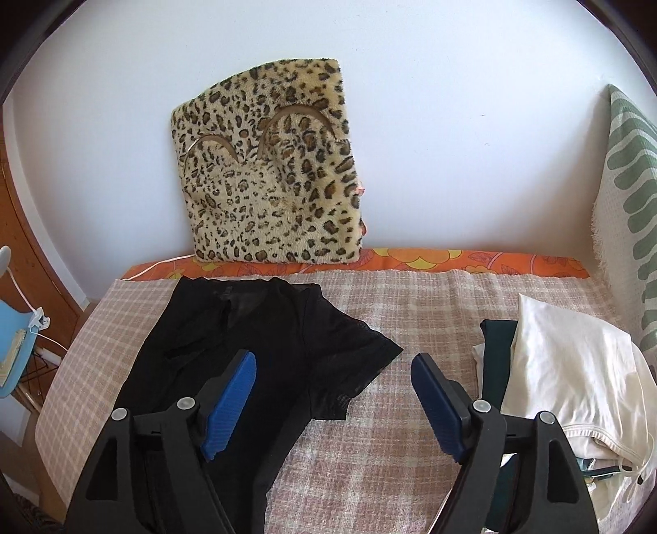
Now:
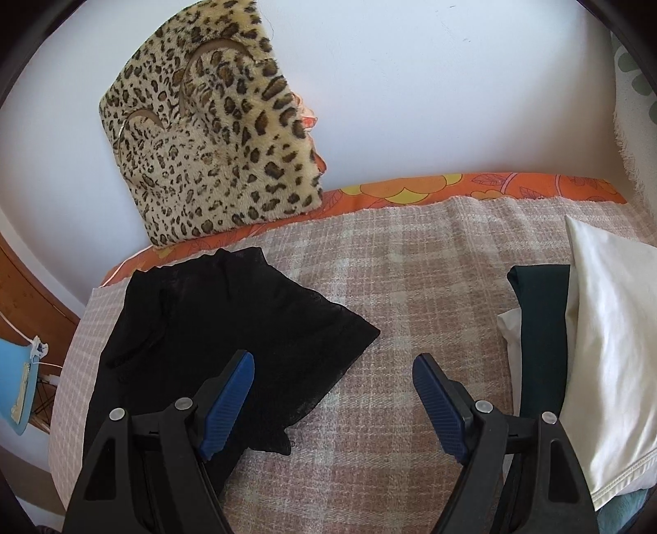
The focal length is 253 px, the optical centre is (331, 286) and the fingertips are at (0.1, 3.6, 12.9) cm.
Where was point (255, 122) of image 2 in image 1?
[325, 188]
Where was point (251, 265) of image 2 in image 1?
[315, 298]
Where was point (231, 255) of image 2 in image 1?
[291, 286]
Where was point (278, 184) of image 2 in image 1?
[331, 238]
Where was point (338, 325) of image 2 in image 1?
[376, 345]
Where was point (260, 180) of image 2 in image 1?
[318, 232]
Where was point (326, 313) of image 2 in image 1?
[367, 336]
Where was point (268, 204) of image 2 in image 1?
[320, 251]
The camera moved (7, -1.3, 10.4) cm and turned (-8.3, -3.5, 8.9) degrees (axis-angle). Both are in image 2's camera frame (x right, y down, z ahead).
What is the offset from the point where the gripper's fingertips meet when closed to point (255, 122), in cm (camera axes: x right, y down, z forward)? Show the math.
Same point in image 1: (325, 188)
Lens distortion: too large to triangulate
Depth ≈ 23.1 cm
Right of the camera ≈ -8.5 cm
Down from the camera ≈ -18.4 cm
Offset = (right, down, depth) - fingertips = (-8.5, -18.4, 23.1) - (0.1, 3.6, 12.9) = (-8.6, -22.0, 10.2) cm
If I closed now, would that point be between the fingertips? no
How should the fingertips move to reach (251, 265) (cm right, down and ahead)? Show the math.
Same point in image 1: (315, 298)
Lens distortion: small
Without the rotation = (315, 298) rotated by (8.3, 3.5, -8.9) degrees = (330, 263)
Parallax in x = 330 - 251 = 79 px
Pixels from centre = 330 - 331 = -1 px
Depth = (focal length * move right - pixels from centre * move ahead) / parallax = (253 * 7 - (-1) * 10.4) / 79 = (1771 - (-10.4)) / 79 = 1781.4 / 79 = 22.5 cm
Right of the camera ≈ -7.4 cm
Down from the camera ≈ -1.9 cm
Offset = (right, down, depth) - fingertips = (-7.4, -1.9, 22.5) - (0.1, 3.6, 12.9) = (-7.5, -5.5, 9.6) cm
If I closed now, would that point be between the fingertips? no
